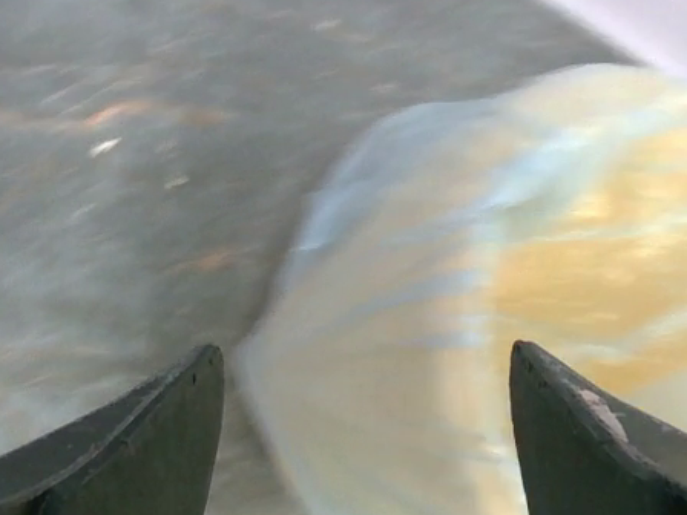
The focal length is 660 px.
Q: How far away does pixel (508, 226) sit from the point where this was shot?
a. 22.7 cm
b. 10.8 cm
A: a
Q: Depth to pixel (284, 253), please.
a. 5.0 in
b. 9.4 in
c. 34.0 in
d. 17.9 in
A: d
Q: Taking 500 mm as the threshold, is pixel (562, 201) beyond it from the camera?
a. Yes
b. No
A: b
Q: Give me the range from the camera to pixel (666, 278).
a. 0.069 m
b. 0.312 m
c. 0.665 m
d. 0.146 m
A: b
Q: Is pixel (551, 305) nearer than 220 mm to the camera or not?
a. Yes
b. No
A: b
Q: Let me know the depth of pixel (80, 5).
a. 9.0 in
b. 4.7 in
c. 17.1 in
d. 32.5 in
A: c
